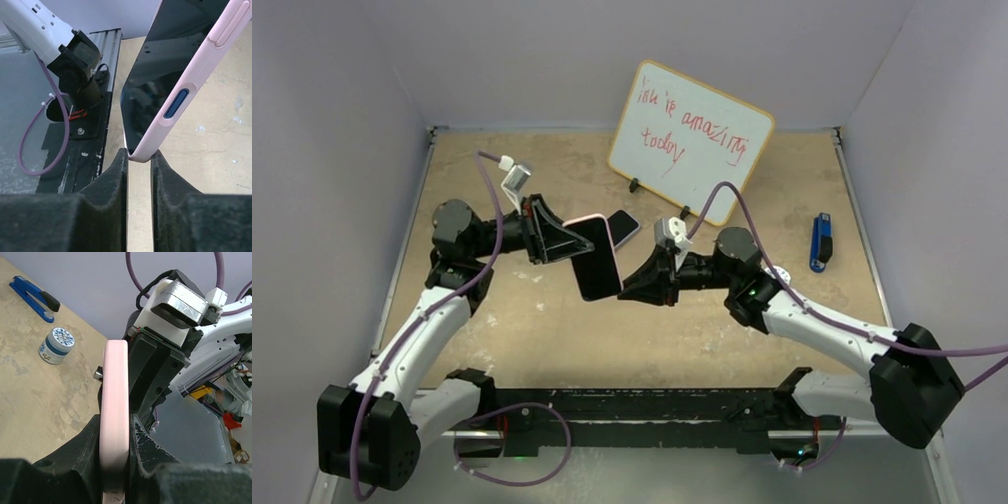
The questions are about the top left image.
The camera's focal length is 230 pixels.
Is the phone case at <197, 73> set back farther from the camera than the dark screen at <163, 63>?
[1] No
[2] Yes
1

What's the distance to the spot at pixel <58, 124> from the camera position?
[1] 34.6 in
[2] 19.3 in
2

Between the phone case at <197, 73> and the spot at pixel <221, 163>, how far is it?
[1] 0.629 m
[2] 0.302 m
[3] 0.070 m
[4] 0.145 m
2

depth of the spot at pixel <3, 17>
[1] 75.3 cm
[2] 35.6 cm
2

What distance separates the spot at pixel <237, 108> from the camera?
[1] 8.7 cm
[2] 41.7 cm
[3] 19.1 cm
2

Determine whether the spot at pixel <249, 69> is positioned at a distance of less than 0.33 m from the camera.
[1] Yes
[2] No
2

